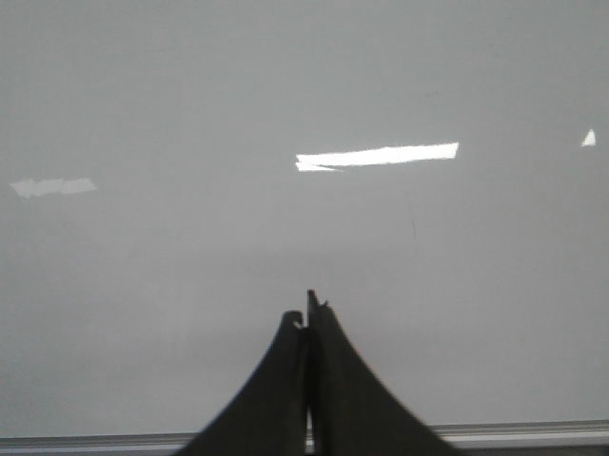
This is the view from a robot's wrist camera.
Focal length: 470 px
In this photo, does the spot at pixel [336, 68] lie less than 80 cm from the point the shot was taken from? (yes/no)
yes
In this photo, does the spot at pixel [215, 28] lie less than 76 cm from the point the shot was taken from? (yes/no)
yes
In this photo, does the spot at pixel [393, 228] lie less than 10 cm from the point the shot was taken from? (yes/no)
no
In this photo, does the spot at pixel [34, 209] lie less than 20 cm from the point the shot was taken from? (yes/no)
no
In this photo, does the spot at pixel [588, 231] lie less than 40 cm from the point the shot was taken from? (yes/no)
yes
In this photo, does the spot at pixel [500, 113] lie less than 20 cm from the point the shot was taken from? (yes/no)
no
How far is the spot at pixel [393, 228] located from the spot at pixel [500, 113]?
Looks like 11.2 cm.
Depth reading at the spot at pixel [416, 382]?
Depth: 35.1 cm.
